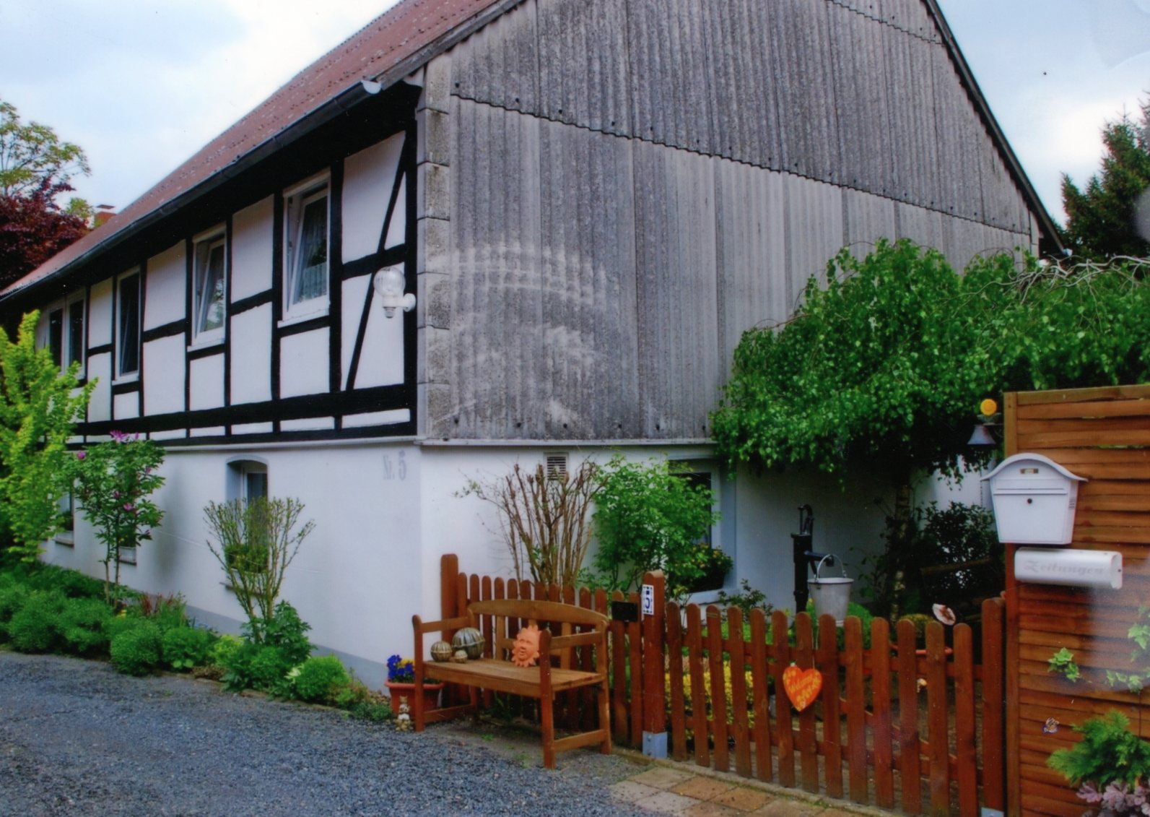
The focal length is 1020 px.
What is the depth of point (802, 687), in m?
5.56
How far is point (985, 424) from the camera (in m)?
7.65
